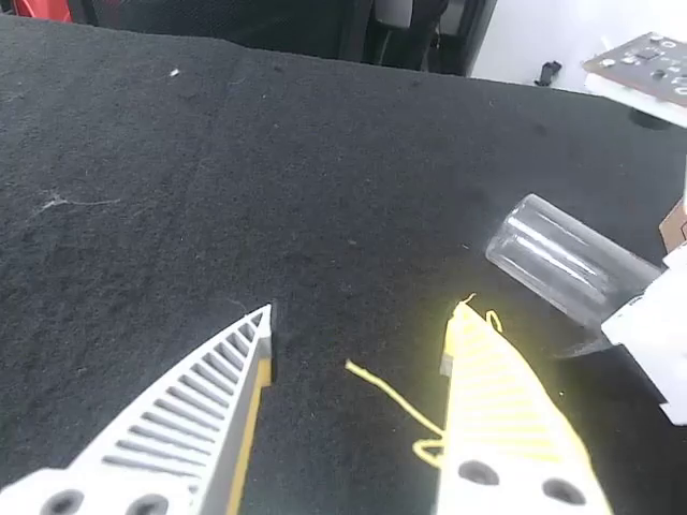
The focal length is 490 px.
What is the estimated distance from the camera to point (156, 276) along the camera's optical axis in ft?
0.790

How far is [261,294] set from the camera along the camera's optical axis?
0.242 meters

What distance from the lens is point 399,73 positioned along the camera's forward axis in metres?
0.404

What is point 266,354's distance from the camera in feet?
0.404

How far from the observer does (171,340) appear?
21.9 centimetres

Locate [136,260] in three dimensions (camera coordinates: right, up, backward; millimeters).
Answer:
(-97, -4, -246)

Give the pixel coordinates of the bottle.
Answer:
(558,263)

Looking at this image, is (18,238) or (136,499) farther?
(18,238)

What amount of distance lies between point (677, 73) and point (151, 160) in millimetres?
261

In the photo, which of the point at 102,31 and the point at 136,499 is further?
the point at 102,31

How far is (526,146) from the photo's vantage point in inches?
14.02

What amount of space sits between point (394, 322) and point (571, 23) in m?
1.903

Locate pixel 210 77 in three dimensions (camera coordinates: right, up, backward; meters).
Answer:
(-0.089, 0.130, -0.365)

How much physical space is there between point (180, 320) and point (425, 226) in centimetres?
14.8

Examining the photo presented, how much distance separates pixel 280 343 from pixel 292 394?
0.082 feet

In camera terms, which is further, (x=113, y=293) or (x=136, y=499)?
(x=113, y=293)

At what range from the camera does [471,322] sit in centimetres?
12.5

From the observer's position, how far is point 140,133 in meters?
0.313
